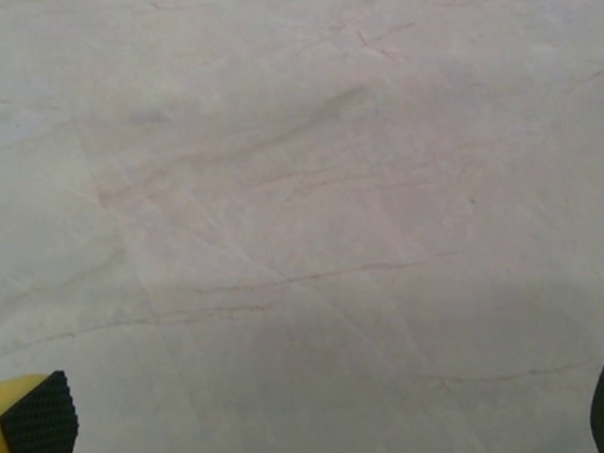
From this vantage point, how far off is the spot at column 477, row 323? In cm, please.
about 15.3 cm

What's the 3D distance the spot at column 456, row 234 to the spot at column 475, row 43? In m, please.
about 0.084 m

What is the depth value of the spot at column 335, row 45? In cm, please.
about 21.3 cm

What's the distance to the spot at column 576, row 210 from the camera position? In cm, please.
about 16.8 cm

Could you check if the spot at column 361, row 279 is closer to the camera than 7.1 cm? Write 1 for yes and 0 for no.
0

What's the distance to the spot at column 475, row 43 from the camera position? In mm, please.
about 209 mm

